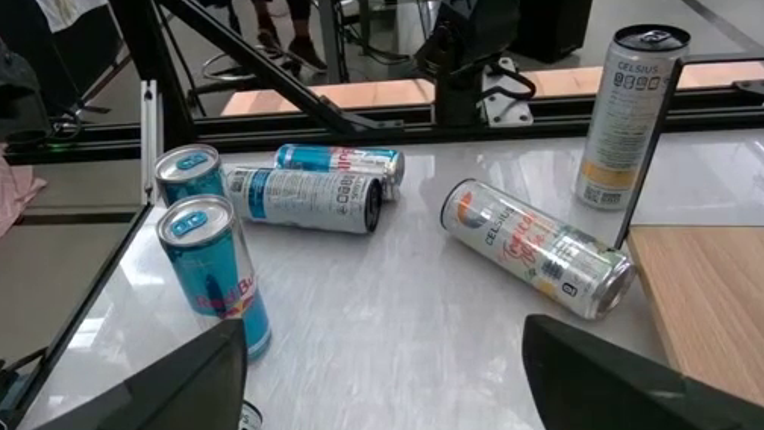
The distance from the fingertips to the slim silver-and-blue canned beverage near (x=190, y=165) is 0.308 metres.
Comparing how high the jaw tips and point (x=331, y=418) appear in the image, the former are higher.
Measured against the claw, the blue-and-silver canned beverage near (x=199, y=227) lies left.
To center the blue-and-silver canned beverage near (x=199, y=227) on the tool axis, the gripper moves 0.100 metres to the left and 0.036 metres down.
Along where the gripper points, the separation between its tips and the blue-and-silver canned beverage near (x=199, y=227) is 0.209 metres.
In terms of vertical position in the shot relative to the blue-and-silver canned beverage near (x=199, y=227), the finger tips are further down.
